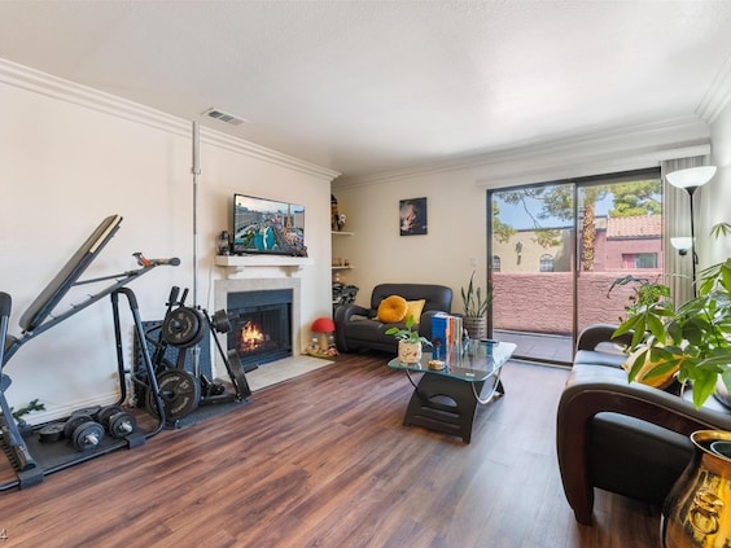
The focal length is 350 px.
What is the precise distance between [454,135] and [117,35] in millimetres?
3028

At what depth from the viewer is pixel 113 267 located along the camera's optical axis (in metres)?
2.88

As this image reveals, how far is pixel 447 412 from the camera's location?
102 inches

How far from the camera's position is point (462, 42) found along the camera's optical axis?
2.21 meters

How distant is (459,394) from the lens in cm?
254

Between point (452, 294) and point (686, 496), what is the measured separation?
12.4 ft

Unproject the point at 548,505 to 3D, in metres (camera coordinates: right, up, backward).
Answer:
(0.89, -1.14, -1.77)

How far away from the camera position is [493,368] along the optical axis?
103 inches

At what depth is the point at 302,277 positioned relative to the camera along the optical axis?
4724mm

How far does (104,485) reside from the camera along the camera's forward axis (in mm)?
1833

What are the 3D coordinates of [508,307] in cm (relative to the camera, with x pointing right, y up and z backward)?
(189, -45, -479)

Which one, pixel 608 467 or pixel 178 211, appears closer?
pixel 608 467

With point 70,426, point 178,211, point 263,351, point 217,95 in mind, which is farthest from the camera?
point 263,351

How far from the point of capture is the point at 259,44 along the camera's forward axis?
2170 mm

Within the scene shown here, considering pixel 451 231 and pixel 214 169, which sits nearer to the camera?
pixel 214 169

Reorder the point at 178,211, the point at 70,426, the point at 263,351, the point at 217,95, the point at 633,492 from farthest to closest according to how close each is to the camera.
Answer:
the point at 263,351, the point at 178,211, the point at 217,95, the point at 70,426, the point at 633,492

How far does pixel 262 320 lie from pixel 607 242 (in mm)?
4082

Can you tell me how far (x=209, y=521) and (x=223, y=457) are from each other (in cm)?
57

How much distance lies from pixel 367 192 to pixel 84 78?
3.79 meters

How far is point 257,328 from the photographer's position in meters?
4.24

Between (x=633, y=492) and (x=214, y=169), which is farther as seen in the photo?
(x=214, y=169)

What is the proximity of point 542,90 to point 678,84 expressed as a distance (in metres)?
1.02

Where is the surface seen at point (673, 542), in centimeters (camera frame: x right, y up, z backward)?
(92, -81, -111)
